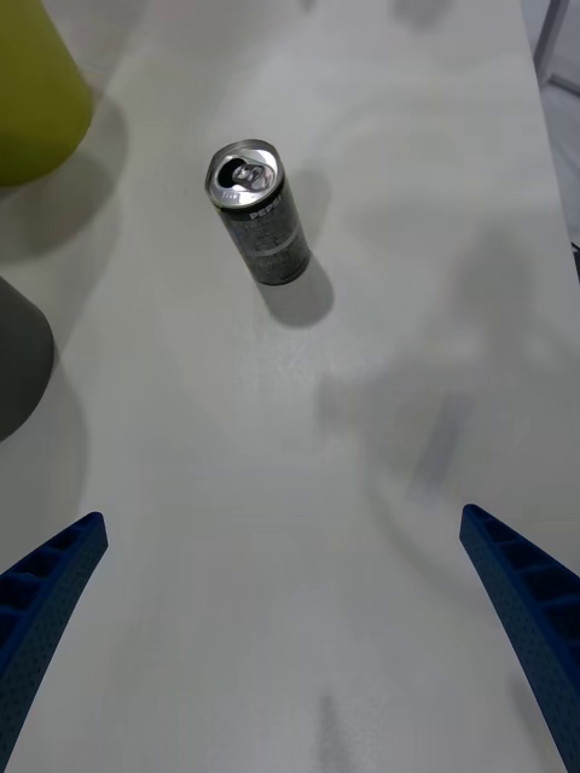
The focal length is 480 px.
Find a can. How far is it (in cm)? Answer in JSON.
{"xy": [256, 211], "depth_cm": 30.1}
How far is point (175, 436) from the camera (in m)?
0.371
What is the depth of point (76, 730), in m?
0.323
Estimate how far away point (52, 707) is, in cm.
33.1
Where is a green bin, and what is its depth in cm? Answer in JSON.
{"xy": [35, 97], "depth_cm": 43.1}
